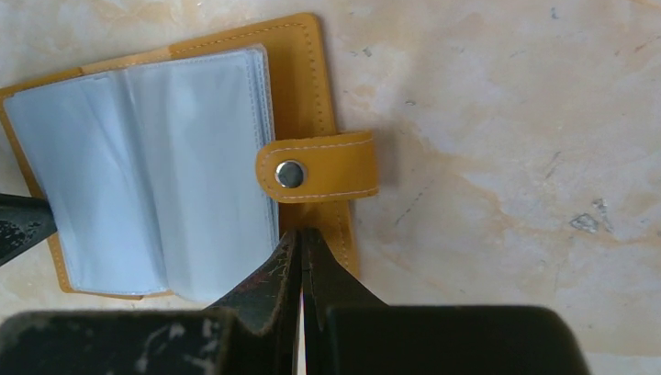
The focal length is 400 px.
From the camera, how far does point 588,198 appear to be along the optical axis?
12.8 cm

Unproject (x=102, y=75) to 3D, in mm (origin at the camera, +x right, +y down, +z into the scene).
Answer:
(-88, -43, 148)

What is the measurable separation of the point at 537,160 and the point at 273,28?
0.098m

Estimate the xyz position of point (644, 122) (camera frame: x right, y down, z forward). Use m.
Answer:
(0.092, -0.019, 0.118)

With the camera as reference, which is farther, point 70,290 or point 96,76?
point 70,290

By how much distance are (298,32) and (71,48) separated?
0.341 feet

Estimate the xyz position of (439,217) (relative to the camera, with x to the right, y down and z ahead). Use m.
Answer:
(0.038, 0.010, 0.142)

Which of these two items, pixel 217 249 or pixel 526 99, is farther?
pixel 217 249

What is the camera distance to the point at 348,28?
0.132m

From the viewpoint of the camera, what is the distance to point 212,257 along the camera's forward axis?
0.154 metres

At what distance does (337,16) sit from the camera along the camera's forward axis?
13.2 cm

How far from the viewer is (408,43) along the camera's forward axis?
12.9cm

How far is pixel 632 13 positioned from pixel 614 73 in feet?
0.053

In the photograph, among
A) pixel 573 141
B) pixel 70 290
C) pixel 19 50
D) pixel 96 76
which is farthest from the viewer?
pixel 70 290

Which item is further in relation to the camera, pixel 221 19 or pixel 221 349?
pixel 221 19

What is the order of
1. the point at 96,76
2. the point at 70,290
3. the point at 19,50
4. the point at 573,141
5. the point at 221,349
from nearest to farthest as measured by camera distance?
the point at 221,349
the point at 573,141
the point at 96,76
the point at 19,50
the point at 70,290

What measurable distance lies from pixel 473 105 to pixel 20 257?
237mm

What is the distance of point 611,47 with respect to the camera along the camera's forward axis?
4.54 inches

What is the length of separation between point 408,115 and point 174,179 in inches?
3.53

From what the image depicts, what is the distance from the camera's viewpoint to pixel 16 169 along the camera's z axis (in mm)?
190

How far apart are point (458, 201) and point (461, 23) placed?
58 mm

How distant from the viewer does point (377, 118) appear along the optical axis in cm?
13.8

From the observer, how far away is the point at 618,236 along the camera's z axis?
129mm
